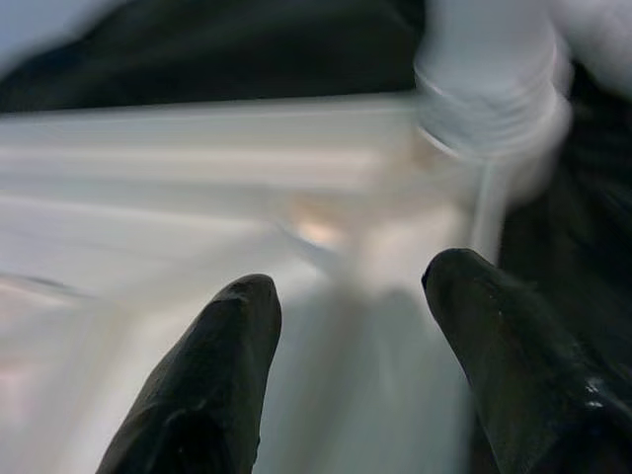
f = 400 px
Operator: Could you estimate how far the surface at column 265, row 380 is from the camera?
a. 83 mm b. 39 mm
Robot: a
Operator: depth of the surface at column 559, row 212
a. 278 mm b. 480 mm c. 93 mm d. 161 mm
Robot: d
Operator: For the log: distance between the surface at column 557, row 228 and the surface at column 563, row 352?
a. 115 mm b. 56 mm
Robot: a
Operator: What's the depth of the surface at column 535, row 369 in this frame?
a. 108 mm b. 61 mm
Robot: b
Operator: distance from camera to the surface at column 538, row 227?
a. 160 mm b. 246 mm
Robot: a
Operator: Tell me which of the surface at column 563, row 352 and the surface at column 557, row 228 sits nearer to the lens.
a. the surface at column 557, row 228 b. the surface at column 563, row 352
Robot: b
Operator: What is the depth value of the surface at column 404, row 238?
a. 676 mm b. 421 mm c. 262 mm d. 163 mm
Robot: d
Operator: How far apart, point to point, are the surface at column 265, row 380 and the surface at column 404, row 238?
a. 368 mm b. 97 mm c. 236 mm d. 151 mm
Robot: b
